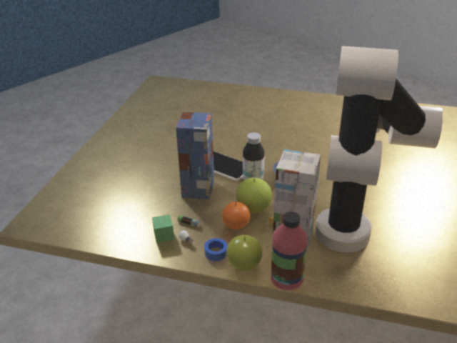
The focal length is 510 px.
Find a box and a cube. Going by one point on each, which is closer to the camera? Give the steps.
Box: pixel (296, 189), depth ≈ 96.3 cm
Cube: pixel (163, 228), depth ≈ 106.0 cm
Depths: 96.3 < 106.0
Answer: box
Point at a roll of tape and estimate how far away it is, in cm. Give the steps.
Position in the image: (215, 244)
Edge pixels: (204, 249), (226, 249)
Span in pixels = 226 - 204 = 22 px
Physical span ≈ 4.5 cm
Distance from the camera = focal length · physical span / span in pixels = 510 · 4.5 / 22 = 104.3 cm
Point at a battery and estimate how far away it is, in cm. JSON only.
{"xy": [188, 221], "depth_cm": 111.6}
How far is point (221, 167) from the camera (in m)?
1.292
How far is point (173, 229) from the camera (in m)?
1.068
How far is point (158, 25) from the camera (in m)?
3.815
